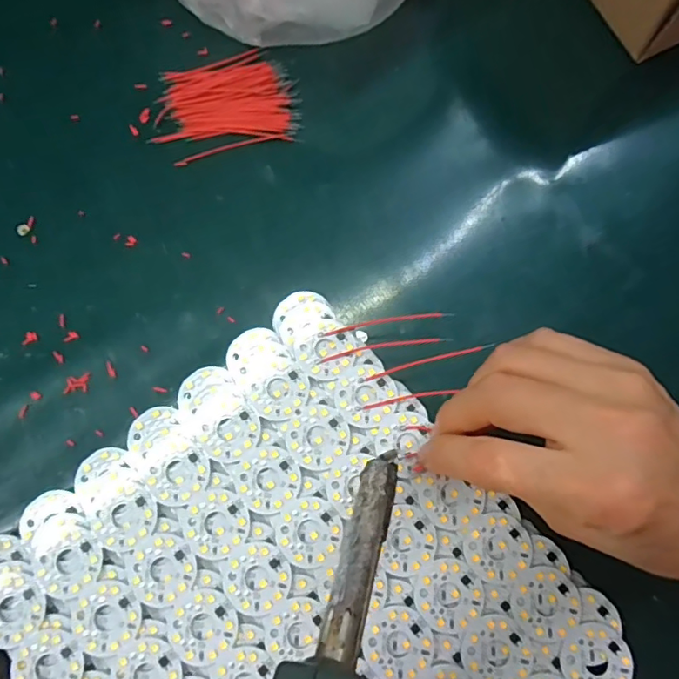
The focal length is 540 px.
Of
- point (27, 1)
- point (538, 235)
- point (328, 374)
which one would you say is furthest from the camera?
point (27, 1)

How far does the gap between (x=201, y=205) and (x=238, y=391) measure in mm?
110

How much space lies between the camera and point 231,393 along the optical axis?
267mm

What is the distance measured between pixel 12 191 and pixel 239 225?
13.1cm

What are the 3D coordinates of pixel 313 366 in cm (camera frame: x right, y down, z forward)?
(-1.3, 1.4, 26.9)

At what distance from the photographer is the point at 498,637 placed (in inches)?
9.39

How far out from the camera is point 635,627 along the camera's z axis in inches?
9.90

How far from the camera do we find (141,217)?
300 millimetres

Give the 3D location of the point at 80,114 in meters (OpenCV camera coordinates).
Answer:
(-0.152, -0.132, 0.314)

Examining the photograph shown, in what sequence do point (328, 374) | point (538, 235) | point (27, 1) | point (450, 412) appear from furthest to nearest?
point (27, 1), point (538, 235), point (328, 374), point (450, 412)

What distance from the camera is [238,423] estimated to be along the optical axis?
26.2cm

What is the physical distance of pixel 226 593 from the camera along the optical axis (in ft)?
0.797

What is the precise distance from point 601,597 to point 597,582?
0.011m

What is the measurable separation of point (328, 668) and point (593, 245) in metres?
0.247

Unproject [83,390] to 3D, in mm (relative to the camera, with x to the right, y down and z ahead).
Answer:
(-133, 26, 278)

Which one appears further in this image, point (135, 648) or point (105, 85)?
point (105, 85)

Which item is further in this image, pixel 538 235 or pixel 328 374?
pixel 538 235

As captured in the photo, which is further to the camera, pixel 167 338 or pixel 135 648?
pixel 167 338

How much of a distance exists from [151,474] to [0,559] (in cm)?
7.7

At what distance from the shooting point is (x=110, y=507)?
254 millimetres

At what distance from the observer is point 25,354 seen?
0.283 meters

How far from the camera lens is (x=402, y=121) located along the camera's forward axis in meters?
0.331

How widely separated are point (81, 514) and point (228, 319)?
117mm
